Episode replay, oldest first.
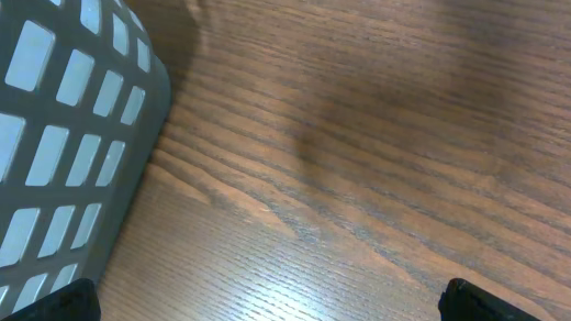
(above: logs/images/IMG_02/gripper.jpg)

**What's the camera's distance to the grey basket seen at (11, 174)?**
4.7 in

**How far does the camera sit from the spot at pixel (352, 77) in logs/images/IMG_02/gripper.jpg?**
8.5 in

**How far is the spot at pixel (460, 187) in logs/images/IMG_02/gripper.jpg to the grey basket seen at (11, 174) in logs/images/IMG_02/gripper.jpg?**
8.2 in

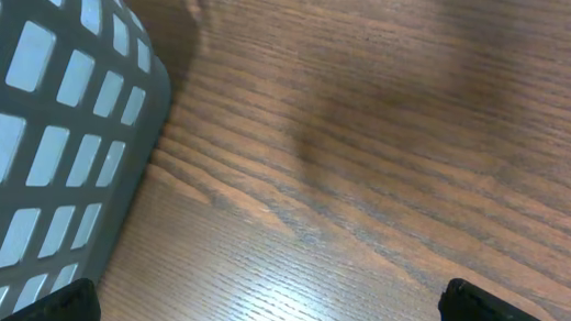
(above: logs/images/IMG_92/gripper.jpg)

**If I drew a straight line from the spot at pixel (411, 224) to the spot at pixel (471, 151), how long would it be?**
2.0 in

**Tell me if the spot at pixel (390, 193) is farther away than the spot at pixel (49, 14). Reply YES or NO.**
YES

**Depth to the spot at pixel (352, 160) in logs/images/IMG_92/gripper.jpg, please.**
8.3 in

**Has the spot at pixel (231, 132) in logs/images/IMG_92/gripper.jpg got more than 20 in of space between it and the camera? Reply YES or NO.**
NO

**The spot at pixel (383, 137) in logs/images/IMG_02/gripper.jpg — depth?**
8.2 in

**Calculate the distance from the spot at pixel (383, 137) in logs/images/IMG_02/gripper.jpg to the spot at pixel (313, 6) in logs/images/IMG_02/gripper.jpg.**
3.7 in

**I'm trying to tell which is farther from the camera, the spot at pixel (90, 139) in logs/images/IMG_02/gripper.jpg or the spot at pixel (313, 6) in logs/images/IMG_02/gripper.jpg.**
The spot at pixel (313, 6) in logs/images/IMG_02/gripper.jpg

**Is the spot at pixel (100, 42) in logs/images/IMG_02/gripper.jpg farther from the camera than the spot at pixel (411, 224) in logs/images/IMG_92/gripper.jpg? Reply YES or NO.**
NO

